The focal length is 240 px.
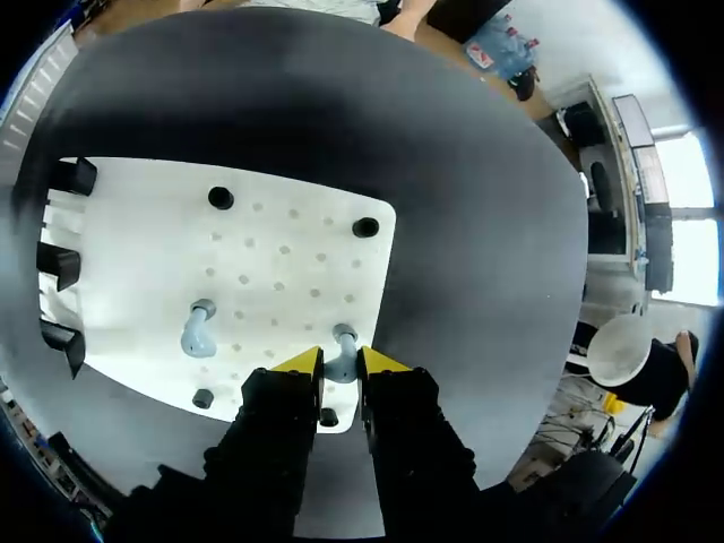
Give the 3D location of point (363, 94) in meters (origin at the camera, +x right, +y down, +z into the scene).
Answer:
(0.010, -0.122, 0.141)

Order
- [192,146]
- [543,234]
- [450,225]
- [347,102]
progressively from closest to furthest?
1. [192,146]
2. [347,102]
3. [450,225]
4. [543,234]

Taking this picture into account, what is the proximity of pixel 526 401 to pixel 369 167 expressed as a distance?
33.7cm

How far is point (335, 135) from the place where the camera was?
137 mm

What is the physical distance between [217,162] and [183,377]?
0.443 ft

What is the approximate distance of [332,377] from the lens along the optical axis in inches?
3.77

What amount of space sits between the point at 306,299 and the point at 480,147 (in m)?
0.189

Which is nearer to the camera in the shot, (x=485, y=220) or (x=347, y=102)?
(x=347, y=102)

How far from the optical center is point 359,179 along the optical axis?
5.60 inches

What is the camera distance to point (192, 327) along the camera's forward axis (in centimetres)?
9.1

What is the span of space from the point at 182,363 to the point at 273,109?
17.0cm

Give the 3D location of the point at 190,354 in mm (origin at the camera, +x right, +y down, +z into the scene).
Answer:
(-71, 41, 84)

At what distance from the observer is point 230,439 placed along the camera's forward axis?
0.051 metres

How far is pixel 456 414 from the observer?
174 mm

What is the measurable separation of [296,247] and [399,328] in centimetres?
8.5

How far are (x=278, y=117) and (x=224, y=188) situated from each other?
6.2cm

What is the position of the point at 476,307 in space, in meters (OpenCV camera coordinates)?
(0.103, 0.035, 0.171)

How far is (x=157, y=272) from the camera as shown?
4.20 inches

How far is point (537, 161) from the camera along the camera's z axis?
0.650 feet

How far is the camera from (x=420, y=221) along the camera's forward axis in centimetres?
15.4

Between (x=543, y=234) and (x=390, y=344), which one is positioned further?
(x=543, y=234)

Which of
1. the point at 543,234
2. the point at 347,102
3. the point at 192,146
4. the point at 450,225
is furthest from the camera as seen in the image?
the point at 543,234

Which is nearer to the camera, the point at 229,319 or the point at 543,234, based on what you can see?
the point at 229,319
